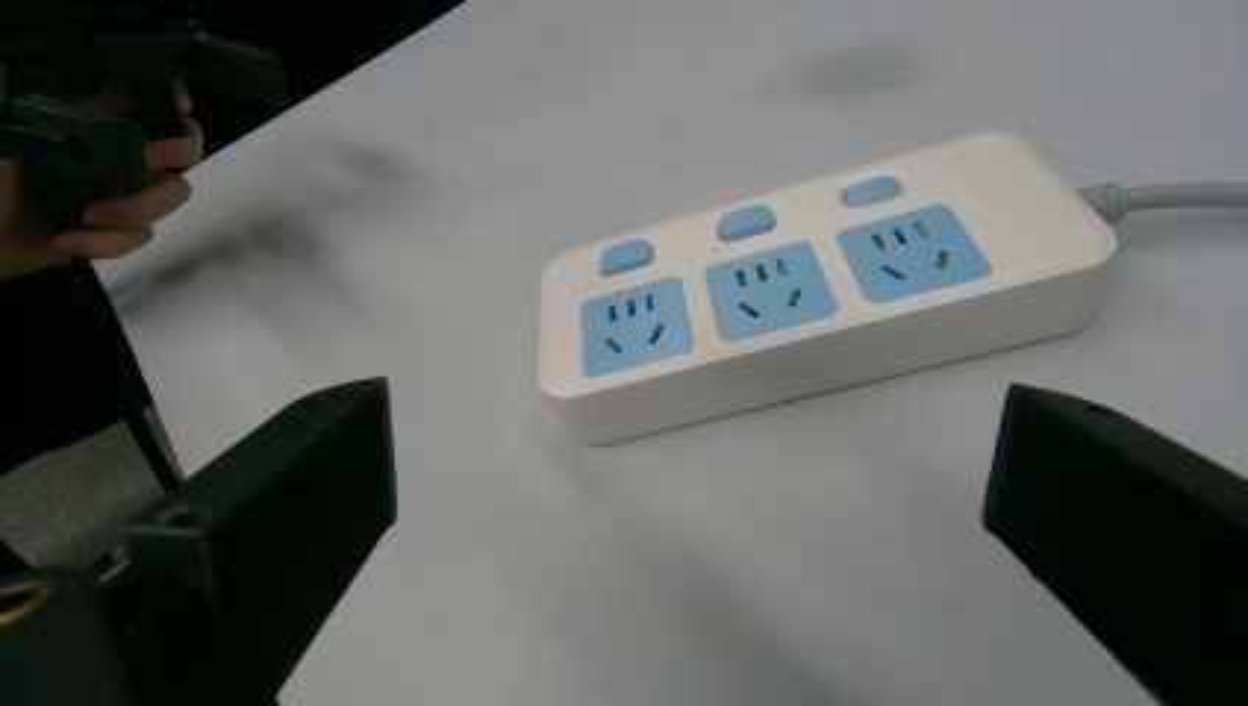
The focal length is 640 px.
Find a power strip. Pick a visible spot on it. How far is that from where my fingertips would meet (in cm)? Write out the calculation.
Where the fingertips would meet: at (673, 390), depth ≈ 11.2 cm
Power strip: at (919, 260), depth ≈ 18.3 cm
Forward = object depth − fingertip depth = 18.3 − 11.2 = 7.1 cm
Right of the fingertips ≈ 7.6 cm
Down from the fingertips ≈ -3.3 cm
Straight-line distance = √(forward² + right² + down²) = √(7.1² + 7.6² + (-3.3)²) = 10.9 cm
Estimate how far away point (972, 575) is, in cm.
15.3
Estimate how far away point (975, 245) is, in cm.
18.0
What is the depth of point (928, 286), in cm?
17.6
